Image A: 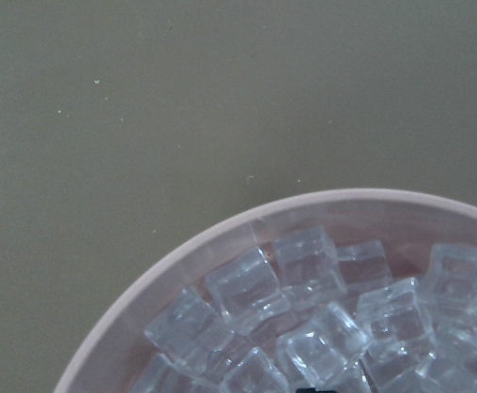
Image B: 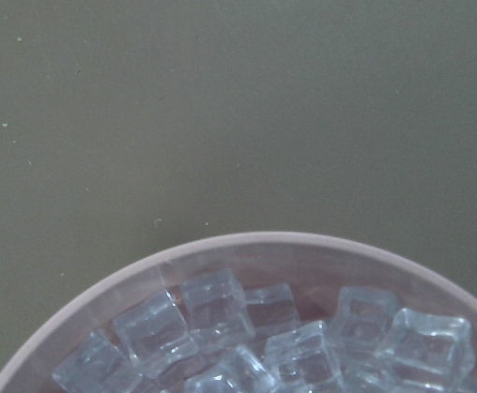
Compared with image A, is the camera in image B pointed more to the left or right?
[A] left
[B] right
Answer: [B]
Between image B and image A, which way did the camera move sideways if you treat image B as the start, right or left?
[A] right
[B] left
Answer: [B]
